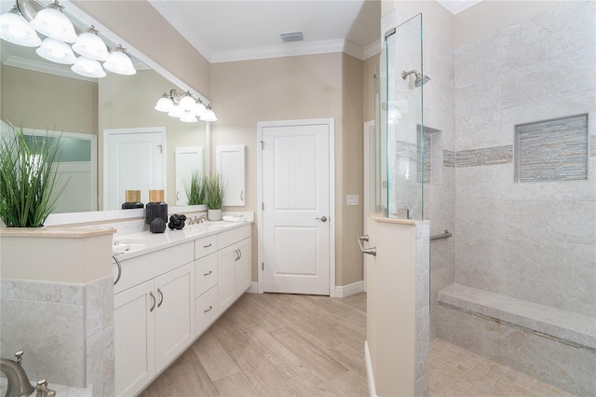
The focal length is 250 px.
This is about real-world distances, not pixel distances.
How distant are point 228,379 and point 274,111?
2651mm

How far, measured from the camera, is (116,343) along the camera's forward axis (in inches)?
48.7

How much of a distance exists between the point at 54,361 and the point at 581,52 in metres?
3.35

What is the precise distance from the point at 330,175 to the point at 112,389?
8.14ft

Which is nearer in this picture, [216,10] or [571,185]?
[571,185]

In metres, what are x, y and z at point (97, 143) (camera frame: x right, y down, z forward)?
(-1.33, -0.37, 1.66)

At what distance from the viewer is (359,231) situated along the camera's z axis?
311 cm

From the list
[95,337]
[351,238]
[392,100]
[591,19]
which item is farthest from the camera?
[351,238]

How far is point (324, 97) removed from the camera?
2973 millimetres

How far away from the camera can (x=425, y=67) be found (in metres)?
2.05

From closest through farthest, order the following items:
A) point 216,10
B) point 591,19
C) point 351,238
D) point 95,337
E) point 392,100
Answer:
point 95,337, point 392,100, point 591,19, point 216,10, point 351,238

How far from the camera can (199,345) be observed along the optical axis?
1996 mm

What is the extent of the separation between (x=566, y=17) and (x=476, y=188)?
132 centimetres

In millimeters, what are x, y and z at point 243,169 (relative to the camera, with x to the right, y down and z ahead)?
(-666, -358, 3074)

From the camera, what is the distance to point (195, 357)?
1.85 m

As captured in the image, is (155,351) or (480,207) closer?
(155,351)

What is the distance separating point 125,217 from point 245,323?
1.37 metres

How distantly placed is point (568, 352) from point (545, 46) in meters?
2.12

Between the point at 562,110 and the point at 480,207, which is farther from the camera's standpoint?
the point at 480,207

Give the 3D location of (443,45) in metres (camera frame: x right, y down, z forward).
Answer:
(1.29, -1.35, 2.22)

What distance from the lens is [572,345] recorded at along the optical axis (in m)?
1.54

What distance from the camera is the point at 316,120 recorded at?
2.97 metres

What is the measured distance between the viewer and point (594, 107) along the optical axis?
66.9 inches
